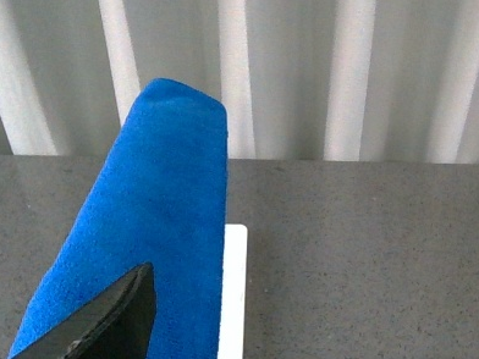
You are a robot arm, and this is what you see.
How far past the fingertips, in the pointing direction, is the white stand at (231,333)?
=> 8.9 inches
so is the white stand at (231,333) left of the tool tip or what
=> yep
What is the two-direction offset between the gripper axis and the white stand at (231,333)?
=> 2.9 inches to the left and 10.2 inches down
